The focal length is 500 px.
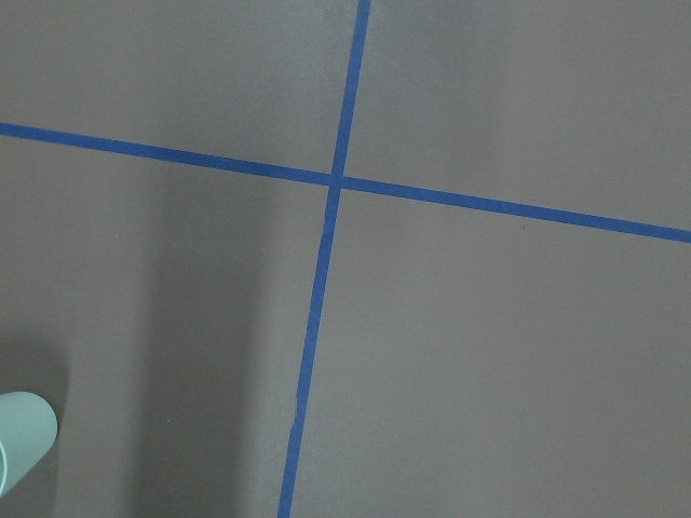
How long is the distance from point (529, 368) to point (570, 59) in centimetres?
26.3

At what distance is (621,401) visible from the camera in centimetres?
42.3

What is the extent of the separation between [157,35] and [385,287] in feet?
0.919

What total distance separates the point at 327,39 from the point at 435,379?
297mm

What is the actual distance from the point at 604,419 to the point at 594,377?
0.037m

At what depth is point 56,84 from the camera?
1.326 ft

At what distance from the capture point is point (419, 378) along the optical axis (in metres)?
0.416

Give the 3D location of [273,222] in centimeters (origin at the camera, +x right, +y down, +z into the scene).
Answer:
(-5.9, -2.8, 41.1)

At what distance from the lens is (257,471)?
16.14 inches

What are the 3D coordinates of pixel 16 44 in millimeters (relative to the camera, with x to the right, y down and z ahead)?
(-268, -173, 403)

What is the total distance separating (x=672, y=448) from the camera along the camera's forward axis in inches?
16.71

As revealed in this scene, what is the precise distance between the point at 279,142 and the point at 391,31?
0.132 metres

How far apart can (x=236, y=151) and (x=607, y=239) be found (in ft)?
1.049

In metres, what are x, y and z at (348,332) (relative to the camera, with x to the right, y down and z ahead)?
(0.002, 0.063, 0.413)

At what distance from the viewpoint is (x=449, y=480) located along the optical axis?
1.366 ft

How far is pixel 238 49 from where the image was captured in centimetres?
41.0

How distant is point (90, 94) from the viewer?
0.405 meters

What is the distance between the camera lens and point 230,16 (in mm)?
410
